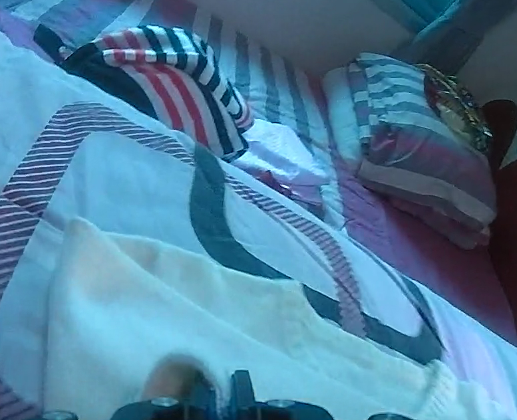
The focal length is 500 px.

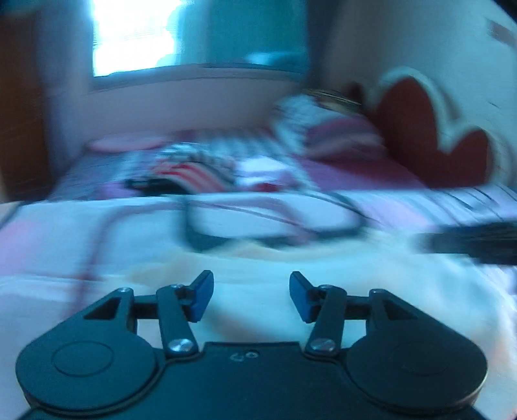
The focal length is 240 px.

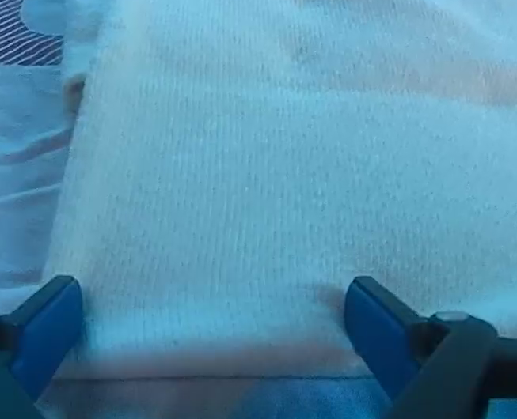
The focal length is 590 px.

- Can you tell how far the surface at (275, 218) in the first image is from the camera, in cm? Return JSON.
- {"result_cm": 35.3}
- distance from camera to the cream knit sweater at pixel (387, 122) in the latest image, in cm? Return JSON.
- {"result_cm": 20.5}
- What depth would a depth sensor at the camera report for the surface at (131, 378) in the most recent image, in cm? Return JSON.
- {"result_cm": 14.3}
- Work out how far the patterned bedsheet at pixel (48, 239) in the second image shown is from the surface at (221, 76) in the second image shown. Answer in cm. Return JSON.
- {"result_cm": 161.5}
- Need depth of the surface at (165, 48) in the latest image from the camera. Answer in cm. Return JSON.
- {"result_cm": 22.7}
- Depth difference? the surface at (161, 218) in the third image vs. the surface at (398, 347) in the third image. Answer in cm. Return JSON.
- {"result_cm": 5.4}
